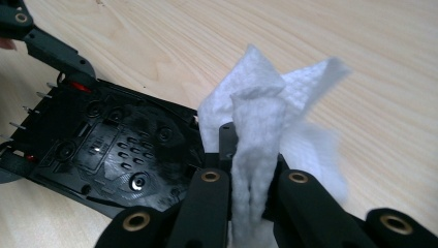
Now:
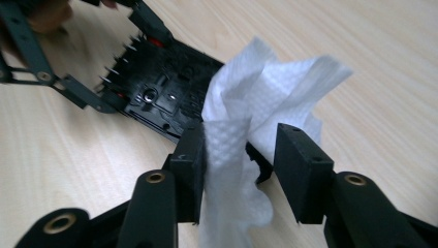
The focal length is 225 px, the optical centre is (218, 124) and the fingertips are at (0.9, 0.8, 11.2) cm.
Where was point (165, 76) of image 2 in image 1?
[87, 125]
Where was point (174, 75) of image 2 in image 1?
[98, 122]
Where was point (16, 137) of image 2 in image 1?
out of view
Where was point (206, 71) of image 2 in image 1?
[138, 111]
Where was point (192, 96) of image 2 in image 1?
[122, 144]
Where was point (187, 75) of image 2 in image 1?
[115, 120]
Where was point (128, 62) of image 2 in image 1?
[39, 113]
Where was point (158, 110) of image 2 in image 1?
[76, 168]
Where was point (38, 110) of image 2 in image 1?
out of view
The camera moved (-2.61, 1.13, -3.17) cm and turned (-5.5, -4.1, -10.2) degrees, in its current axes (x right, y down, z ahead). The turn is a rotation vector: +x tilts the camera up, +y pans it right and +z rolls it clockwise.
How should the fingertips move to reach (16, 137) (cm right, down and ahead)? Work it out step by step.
Match in image 1: out of view, so can't triangulate
Estimated depth: about 17.1 cm
Right of the camera = (x - centre x) * depth / focal length = (16 - 218) * 17.1 / 225 = -15.4 cm
Down from the camera = (y - centre y) * depth / focal length = (137 - 124) * 17.1 / 225 = 1.0 cm
Offset = (right, down, depth) - fingertips = (-15.4, 1.0, 17.1) - (0.9, 0.8, 11.2) = (-16.3, 0.2, 5.9) cm
Is that point where the fingertips would close? no
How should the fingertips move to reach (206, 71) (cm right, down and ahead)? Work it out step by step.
Match in image 1: (138, 111)
Lens distortion: small
Without the rotation = (138, 111) rotated by (5.5, 4.1, 10.2) degrees = (160, 77)
Disparity in x = 160 - 206 = -46 px
Pixels from centre = 160 - 218 = -58 px
Depth = (focal length * move right - pixels from centre * move ahead) / disparity = (225 * (-2.61) - (-58) * (-3.17)) / (-46) = (-587.25 - 183.86) / (-46) = -771.11 / (-46) = 16.8 cm
Right of the camera = (x - centre x) * depth / focal length = (206 - 218) * 16.8 / 225 = -0.9 cm
Down from the camera = (y - centre y) * depth / focal length = (71 - 124) * 16.8 / 225 = -4.0 cm
Offset = (right, down, depth) - fingertips = (-0.9, -4.0, 16.8) - (0.9, 0.8, 11.2) = (-1.8, -4.8, 5.6) cm
Is that point where the fingertips would close? no
